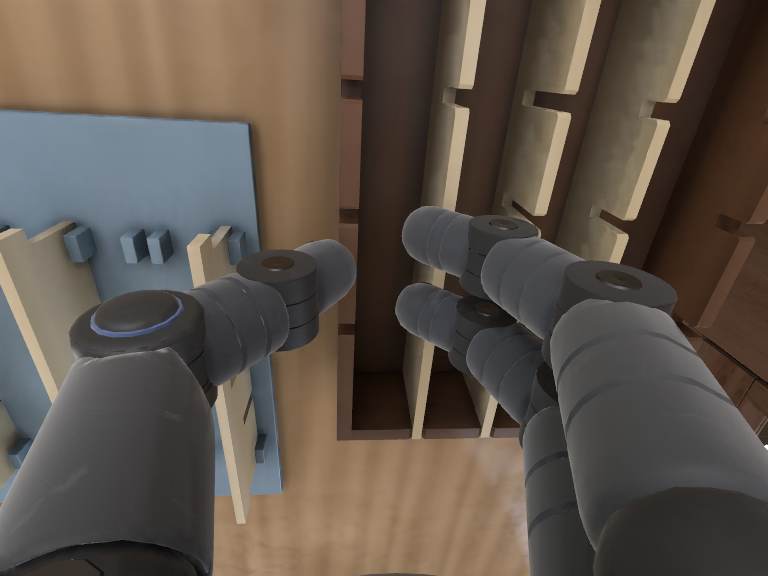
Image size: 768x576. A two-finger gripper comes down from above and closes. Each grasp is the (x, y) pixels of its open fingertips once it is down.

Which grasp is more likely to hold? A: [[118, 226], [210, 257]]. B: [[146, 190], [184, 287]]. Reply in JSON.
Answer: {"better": "B", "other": "blocked"}

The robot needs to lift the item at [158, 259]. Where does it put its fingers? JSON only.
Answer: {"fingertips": [[153, 198], [177, 281]]}

